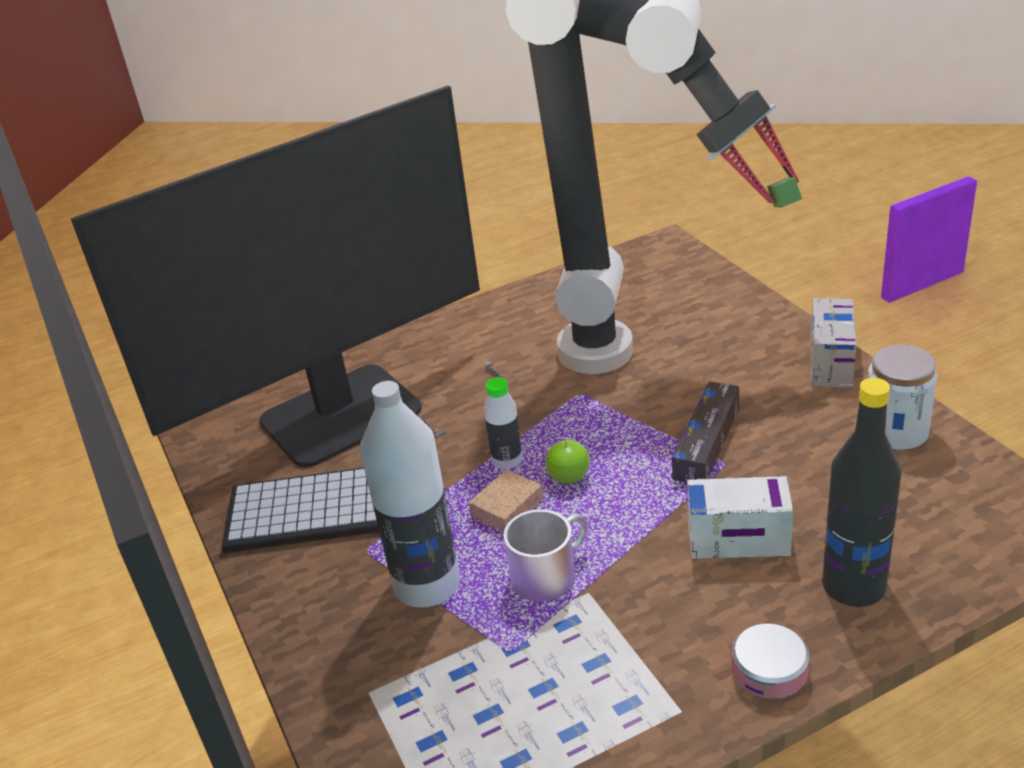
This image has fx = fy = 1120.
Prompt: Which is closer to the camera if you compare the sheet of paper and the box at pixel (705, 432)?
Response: the sheet of paper

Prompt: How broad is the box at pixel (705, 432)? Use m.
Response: 0.05 metres

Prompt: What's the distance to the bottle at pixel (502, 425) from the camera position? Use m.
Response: 1.57 metres

